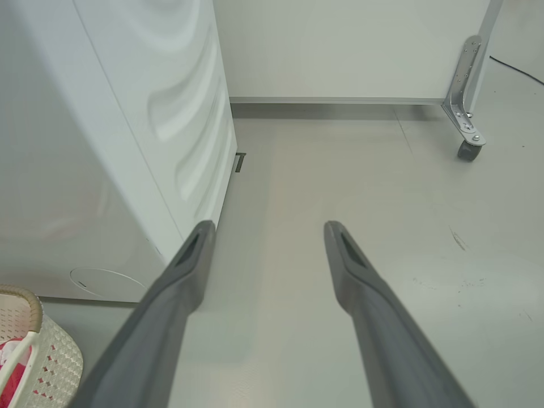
the spot at pixel (315, 215) depth ... 0.557 m
depth at the spot at pixel (256, 313) ... 0.420 m
depth at the spot at pixel (334, 88) ... 0.724 m
the spot at pixel (37, 177) camera range ... 0.222 m
